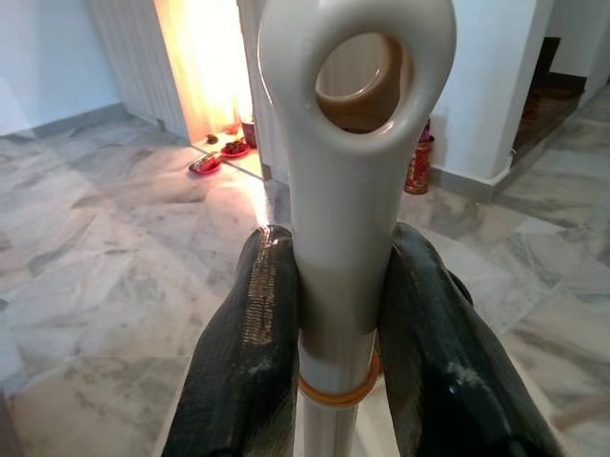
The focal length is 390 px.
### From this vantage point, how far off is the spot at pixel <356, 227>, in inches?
3in

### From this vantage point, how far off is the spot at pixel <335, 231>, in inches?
3in

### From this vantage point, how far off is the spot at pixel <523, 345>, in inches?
39in

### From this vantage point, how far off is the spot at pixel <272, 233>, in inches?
3in

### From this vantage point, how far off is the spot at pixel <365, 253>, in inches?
3in

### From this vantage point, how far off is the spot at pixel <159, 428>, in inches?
35in

